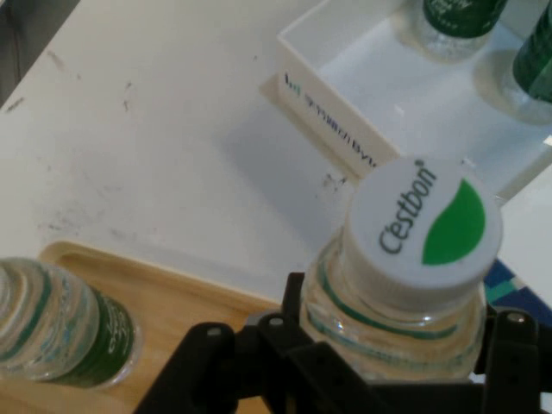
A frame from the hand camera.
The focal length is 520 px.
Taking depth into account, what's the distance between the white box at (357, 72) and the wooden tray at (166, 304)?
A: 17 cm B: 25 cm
B: 25 cm
